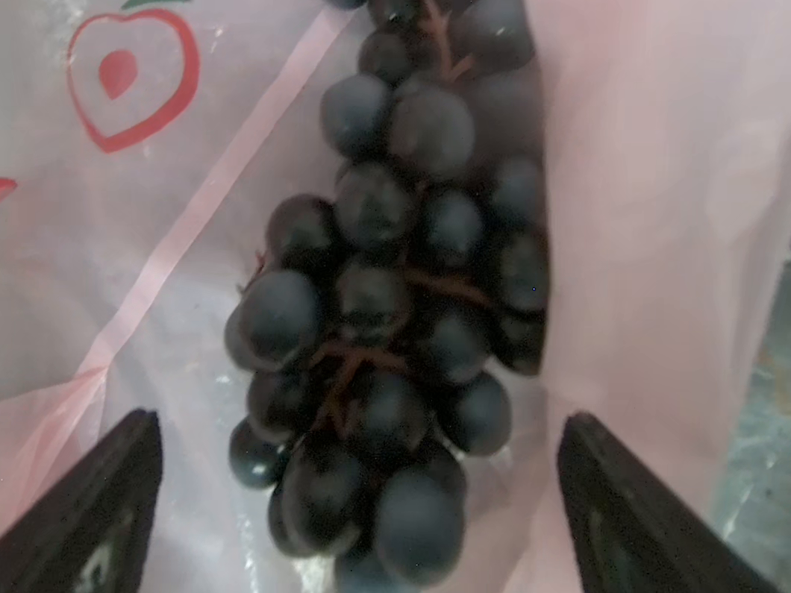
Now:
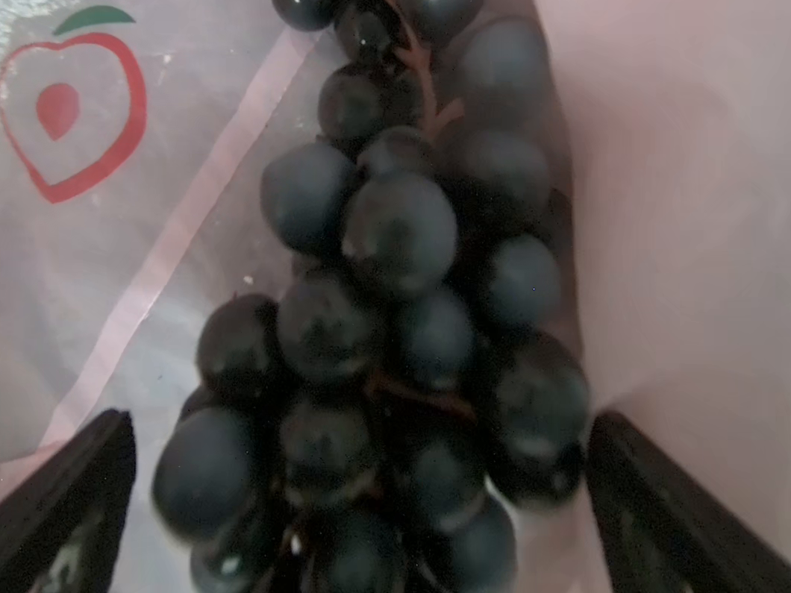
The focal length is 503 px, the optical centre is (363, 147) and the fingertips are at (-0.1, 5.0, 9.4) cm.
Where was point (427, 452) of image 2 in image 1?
[443, 322]
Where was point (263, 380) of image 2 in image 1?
[321, 249]
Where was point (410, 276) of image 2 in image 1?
[440, 162]
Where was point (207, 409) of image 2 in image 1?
[277, 269]
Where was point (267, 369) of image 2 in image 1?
[325, 241]
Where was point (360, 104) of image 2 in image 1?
[393, 55]
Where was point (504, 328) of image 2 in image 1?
[504, 221]
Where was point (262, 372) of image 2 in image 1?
[321, 243]
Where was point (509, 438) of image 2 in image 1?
[509, 299]
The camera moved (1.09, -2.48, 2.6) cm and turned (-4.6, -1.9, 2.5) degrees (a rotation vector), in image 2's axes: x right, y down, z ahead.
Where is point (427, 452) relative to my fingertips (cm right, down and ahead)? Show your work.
In image 1: (443, 322)
Lens distortion: small
Without the rotation = (443, 322) rotated by (4.6, 1.9, -2.5) degrees = (465, 275)
Parallax in y = 275 − 452 = -177 px
Pixels from centre = 275 − 147 = 128 px
Depth = (focal length × move down − pixels from centre × move ahead) / parallax = (503 × (-2.48) − 128 × 2.6) / (-177) = (-1247.44 − 332.8) / (-177) = -1580.24 / (-177) = 8.9 cm
Right of the camera ≈ 1.2 cm
Down from the camera ≈ 5.1 cm
From the fingertips = (right, down, depth) − fingertips = (1.2, 5.1, 8.9) − (-0.1, 5.0, 9.4) = (1.3, 0.1, -0.5) cm
Between the fingers? yes
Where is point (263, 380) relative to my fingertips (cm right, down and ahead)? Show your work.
In image 1: (321, 249)
Lens distortion: small
Without the rotation = (321, 249) rotated by (4.6, 1.9, -2.5) degrees = (342, 209)
Parallax in y = 209 − 380 = -171 px
Pixels from centre = 209 − 147 = 62 px
Depth = (focal length × move down − pixels from centre × move ahead) / parallax = (503 × (-2.48) − 62 × 2.6) / (-171) = (-1247.44 − 161.2) / (-171) = -1408.64 / (-171) = 8.2 cm
Right of the camera ≈ -1.6 cm
Down from the camera ≈ 3.6 cm
From the fingertips = (right, down, depth) − fingertips = (-1.6, 3.6, 8.2) − (-0.1, 5.0, 9.4) = (-1.5, -1.4, -1.2) cm
Between the fingers? no
